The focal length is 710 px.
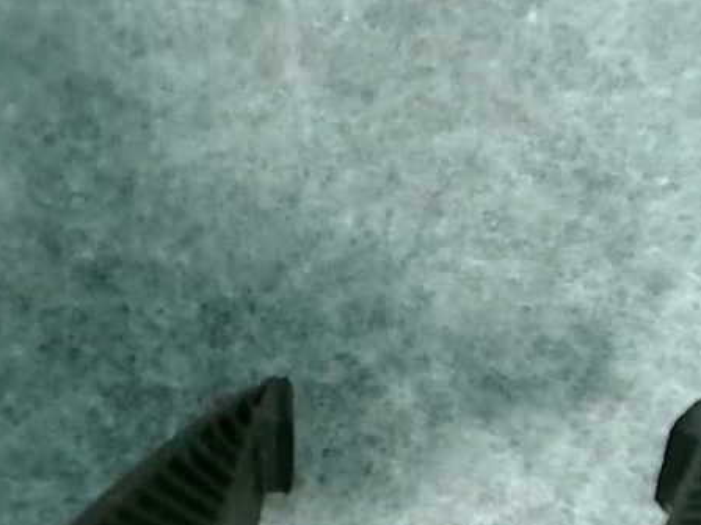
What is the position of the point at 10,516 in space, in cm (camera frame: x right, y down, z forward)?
(-5.9, 4.4, 12.3)

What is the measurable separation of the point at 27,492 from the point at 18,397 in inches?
0.65

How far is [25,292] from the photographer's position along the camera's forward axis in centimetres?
12.7

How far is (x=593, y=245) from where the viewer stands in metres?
0.137

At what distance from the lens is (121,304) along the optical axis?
12.7cm

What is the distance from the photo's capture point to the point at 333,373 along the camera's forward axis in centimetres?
12.9

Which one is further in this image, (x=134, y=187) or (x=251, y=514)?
(x=134, y=187)

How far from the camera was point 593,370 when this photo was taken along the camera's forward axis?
134 mm

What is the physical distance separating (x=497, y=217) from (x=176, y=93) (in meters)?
0.065

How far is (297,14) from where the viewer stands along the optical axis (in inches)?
5.38

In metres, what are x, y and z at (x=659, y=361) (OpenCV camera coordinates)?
(0.059, 0.019, 0.136)

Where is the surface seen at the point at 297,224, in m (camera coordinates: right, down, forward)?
(-0.010, -0.007, 0.131)

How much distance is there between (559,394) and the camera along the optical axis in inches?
5.24

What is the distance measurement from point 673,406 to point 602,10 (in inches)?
3.15

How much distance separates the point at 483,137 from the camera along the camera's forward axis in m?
0.138

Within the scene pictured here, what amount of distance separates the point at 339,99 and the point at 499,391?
0.206 feet

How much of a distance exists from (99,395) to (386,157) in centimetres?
6.8

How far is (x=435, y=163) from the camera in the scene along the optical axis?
0.136 m

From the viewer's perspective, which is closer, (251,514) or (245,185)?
(251,514)

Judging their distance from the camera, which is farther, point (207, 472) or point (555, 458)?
point (555, 458)

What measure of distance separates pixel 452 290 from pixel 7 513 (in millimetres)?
88
